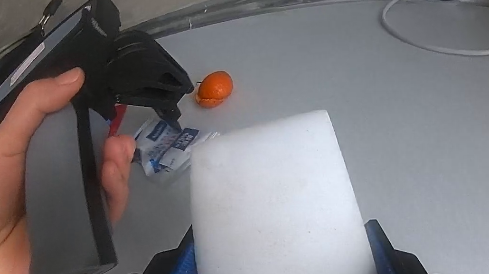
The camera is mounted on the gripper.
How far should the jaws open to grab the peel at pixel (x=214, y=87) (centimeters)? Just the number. 4.4
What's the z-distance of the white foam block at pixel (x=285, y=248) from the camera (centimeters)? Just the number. 9.9
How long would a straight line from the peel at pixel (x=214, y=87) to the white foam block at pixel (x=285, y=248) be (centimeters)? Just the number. 21.8
